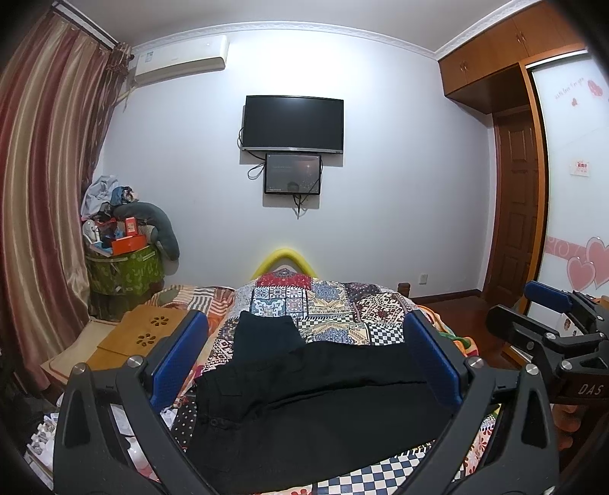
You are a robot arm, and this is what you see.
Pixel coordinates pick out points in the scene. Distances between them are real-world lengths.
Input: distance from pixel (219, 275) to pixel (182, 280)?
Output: roughly 33 cm
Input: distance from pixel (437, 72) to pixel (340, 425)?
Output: roughly 266 cm
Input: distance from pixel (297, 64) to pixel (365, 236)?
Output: roughly 150 cm
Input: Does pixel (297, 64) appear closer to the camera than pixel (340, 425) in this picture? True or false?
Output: false
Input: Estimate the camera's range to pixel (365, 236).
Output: roughly 180 cm
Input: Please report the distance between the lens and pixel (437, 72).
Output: roughly 154 cm
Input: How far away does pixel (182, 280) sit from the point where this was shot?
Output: roughly 170 cm
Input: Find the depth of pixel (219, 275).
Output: roughly 173 cm
